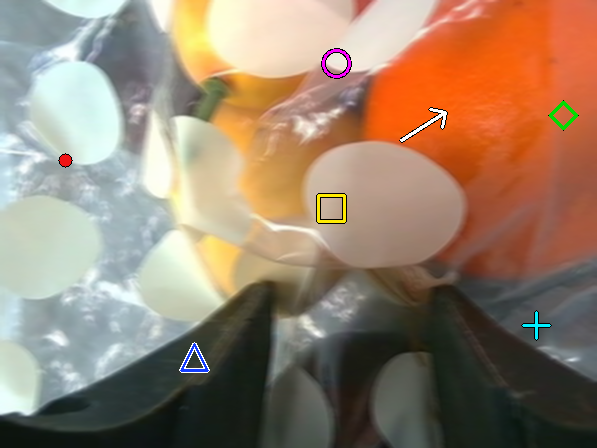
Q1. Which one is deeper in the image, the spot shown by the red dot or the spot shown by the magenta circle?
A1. spot shown by the red dot

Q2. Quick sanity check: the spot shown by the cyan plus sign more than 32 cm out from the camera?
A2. no

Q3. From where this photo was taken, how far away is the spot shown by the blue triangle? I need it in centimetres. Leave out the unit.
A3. 9.8

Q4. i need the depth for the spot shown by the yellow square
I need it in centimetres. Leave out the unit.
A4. 10.8

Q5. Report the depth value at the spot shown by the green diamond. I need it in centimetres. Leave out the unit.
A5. 9.5

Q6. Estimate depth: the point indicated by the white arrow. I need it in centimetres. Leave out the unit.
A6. 9.8

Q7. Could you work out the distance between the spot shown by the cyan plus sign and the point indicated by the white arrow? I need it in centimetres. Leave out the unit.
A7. 7.4

